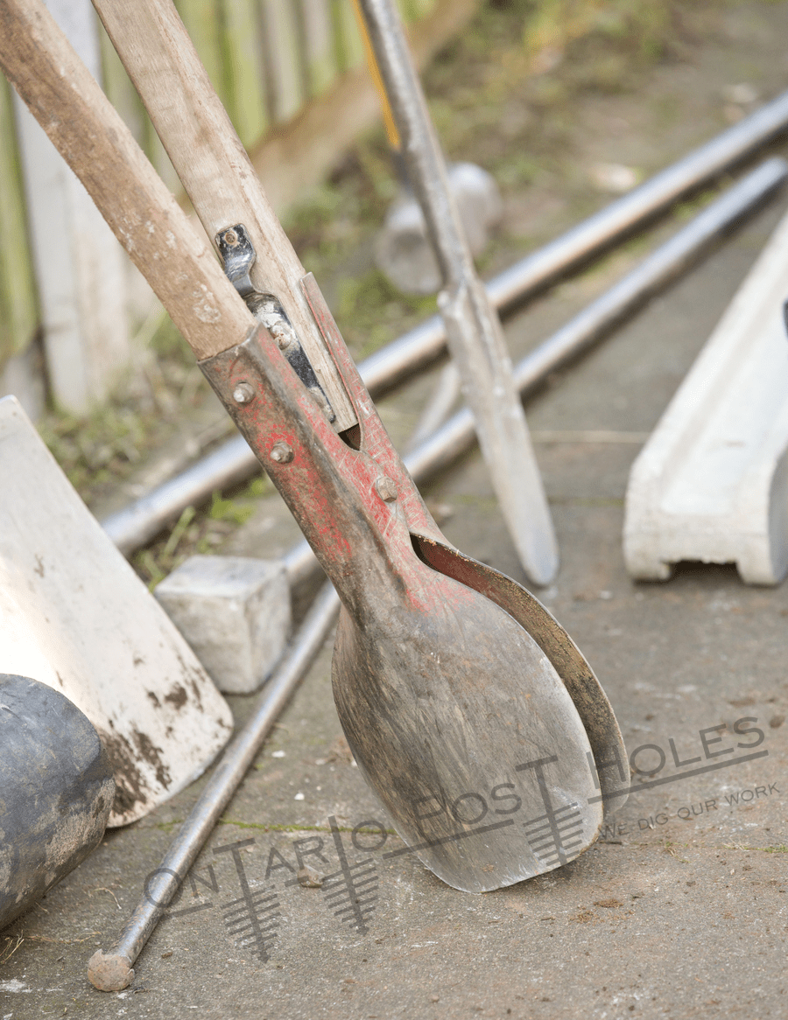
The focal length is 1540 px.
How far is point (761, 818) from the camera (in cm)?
93.8
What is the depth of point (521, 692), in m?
0.894
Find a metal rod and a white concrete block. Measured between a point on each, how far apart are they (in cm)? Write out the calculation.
Metal rod: at (214, 796), depth: about 99.8 cm
White concrete block: at (231, 616), depth: about 109.6 cm
Gap across the image: about 11.0 cm
Depth gap = 109.6 - 99.8 = 9.8 cm
Distance = sqrt(gap across the image^2 + depth gap^2) = sqrt(11.0^2 + 9.8^2) = 14.7 cm
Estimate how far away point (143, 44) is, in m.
0.883
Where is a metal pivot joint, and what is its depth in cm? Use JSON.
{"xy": [266, 309], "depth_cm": 90.7}
